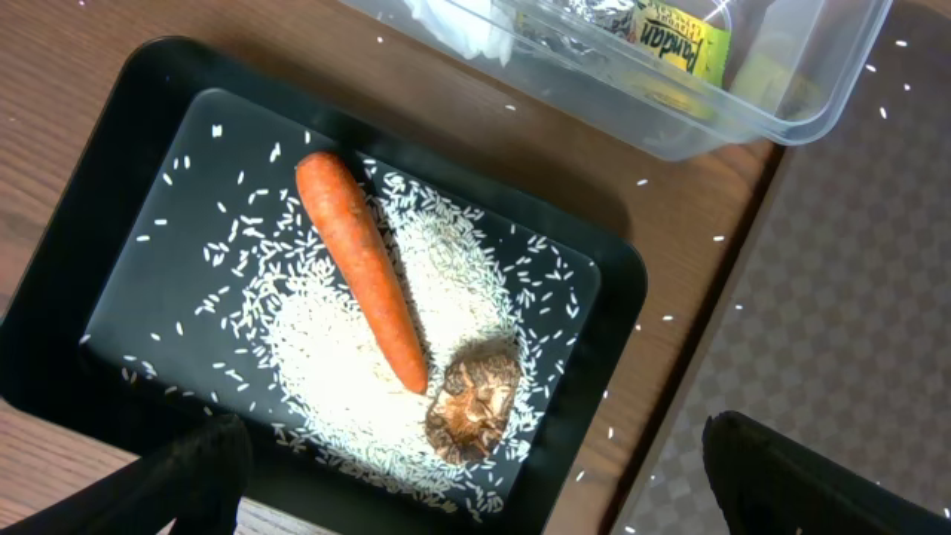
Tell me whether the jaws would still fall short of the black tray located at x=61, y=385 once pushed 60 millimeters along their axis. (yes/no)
Yes.
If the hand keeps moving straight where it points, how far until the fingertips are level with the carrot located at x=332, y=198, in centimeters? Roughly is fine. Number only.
16
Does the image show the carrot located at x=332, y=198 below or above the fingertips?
Above.
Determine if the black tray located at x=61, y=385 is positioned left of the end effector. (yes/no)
Yes.
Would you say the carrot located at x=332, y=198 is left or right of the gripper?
left
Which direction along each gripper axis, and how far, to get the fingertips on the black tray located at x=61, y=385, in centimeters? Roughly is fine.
left by 21 / down by 9 / forward by 12
